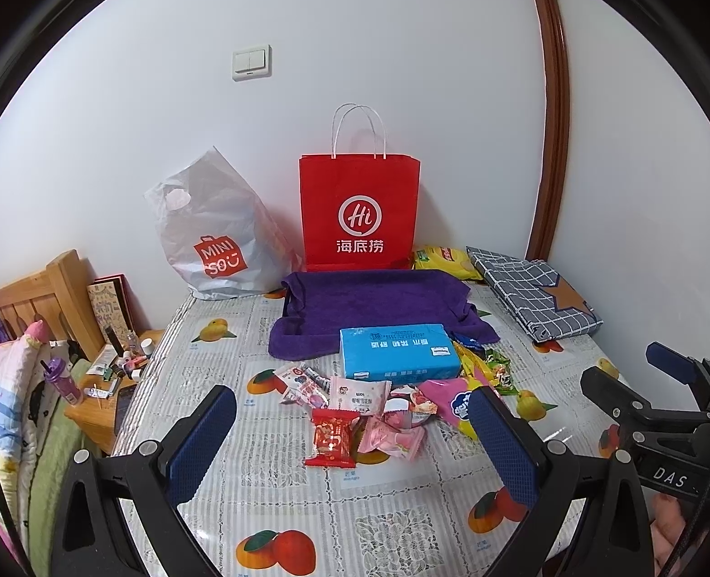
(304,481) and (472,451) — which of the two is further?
(472,451)

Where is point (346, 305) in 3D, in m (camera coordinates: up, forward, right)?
(-0.032, 0.535, -0.016)

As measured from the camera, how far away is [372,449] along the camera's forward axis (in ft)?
0.89

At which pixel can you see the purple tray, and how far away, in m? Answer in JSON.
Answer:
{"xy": [376, 301], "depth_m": 0.549}

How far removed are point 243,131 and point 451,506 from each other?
29.74 inches

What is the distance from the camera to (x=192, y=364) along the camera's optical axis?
0.39m

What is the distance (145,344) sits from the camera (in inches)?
21.93

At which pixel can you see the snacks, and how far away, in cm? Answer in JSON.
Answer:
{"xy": [381, 401], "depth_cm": 31.7}

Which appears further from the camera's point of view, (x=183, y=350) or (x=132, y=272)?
(x=132, y=272)

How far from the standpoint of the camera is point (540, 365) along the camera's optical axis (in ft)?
1.28

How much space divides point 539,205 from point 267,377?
33.21 inches

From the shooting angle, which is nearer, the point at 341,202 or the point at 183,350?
the point at 183,350

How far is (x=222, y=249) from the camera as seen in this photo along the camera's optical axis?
49.5cm

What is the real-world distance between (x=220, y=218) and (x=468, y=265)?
555 millimetres

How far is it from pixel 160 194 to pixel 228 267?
0.658ft

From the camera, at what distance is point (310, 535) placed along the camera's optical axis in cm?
19.2

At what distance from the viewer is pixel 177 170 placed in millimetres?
533

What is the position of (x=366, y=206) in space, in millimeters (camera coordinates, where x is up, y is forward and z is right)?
(161, 528, 23)

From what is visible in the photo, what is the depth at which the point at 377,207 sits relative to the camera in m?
0.53
